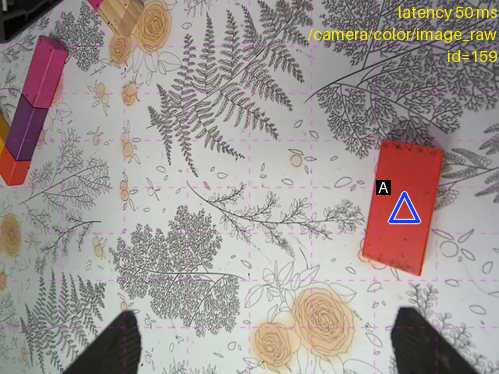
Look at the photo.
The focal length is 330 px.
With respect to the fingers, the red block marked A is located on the right.
